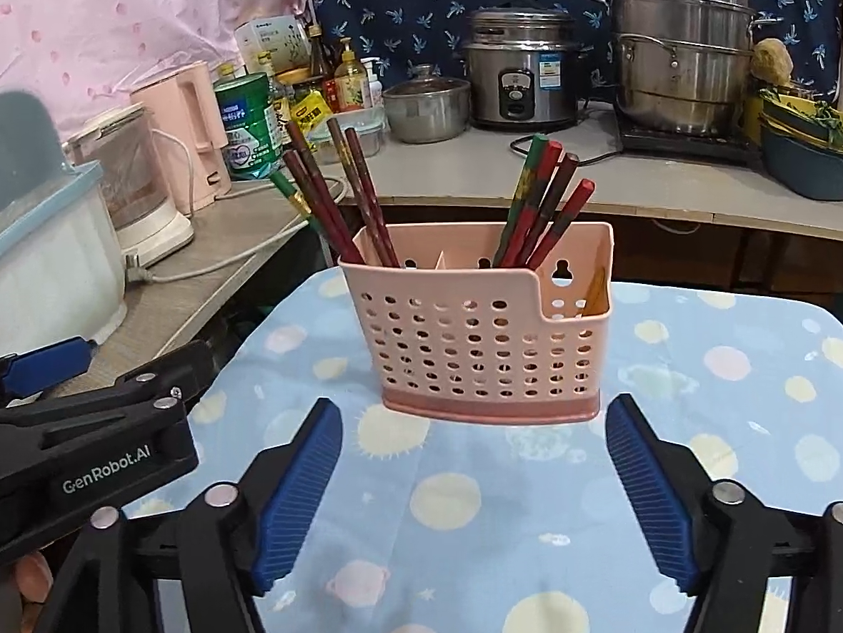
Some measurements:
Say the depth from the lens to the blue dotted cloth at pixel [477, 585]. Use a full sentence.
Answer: The blue dotted cloth at pixel [477, 585] appears at a camera distance of 9.3 in.
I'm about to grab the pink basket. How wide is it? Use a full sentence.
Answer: The width of the pink basket is 6.9 in.
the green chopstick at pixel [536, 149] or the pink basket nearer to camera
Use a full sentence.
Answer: Looking at the green chopstick at pixel [536, 149] and the pink basket, the camera sits closer to the green chopstick.
